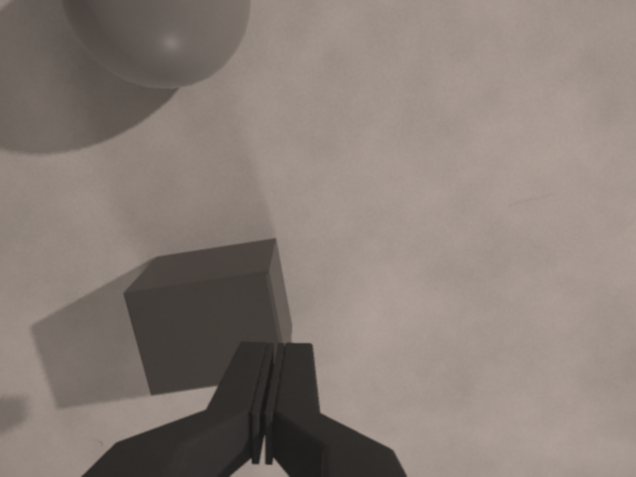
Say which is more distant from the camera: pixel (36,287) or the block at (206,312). Pixel (36,287)
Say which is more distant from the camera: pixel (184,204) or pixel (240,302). Pixel (184,204)
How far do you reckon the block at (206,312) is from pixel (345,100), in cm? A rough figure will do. 9 centimeters
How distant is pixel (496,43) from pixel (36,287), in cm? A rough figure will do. 21 centimeters
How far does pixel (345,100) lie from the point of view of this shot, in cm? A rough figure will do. 20 centimeters
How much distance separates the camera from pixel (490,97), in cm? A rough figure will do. 20 centimeters
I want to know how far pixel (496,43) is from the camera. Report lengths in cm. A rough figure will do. 20 centimeters
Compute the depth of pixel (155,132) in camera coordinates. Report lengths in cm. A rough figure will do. 20 centimeters
